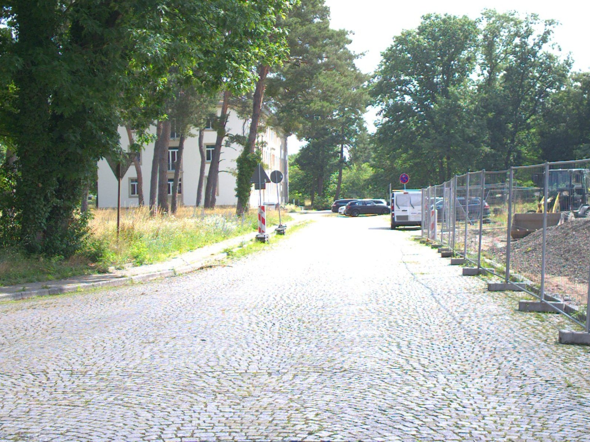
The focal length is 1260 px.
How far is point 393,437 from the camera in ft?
27.1

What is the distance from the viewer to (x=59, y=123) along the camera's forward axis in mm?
26731

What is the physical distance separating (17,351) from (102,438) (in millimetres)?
5305

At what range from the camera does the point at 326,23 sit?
77.4 metres

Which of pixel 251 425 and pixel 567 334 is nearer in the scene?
pixel 251 425

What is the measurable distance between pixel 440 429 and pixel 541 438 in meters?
0.70

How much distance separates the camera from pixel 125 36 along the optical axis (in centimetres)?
2460

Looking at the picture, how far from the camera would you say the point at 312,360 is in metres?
12.0

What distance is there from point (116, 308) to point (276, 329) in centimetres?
421

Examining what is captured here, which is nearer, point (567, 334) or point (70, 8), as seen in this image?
point (567, 334)

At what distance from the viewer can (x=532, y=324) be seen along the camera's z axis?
1556 cm

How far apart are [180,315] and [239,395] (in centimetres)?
711

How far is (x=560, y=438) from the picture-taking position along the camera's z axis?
8.29m

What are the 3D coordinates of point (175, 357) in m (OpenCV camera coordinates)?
(-1.17, 1.32, 12.34)

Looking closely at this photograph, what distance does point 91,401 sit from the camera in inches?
382

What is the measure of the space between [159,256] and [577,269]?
10.1 meters

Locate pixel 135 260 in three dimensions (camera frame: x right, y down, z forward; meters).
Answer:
(-3.73, 0.91, 29.40)

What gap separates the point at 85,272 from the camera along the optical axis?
26.1 metres

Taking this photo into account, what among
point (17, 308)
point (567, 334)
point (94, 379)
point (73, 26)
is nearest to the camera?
point (94, 379)

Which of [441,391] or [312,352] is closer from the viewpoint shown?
[441,391]

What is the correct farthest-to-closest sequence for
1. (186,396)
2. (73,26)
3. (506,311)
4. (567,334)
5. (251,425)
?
(73,26) > (506,311) > (567,334) > (186,396) > (251,425)

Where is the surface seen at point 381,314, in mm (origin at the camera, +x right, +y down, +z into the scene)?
(1131, 1225, 16619)

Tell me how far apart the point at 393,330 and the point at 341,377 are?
12.5 ft
